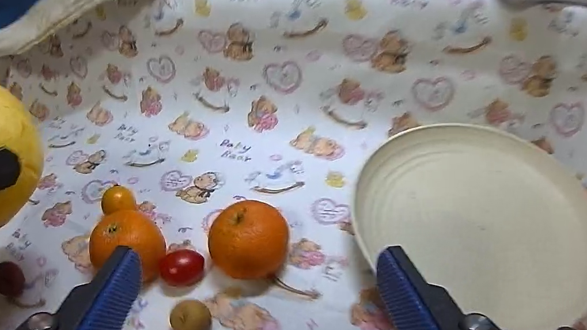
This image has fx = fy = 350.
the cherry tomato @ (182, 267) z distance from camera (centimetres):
20.4
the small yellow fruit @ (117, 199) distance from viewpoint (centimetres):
24.9
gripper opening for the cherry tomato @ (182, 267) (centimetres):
2.8
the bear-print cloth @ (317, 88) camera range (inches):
12.0
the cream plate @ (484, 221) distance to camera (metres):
0.210
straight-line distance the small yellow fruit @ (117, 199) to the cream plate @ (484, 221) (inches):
10.6
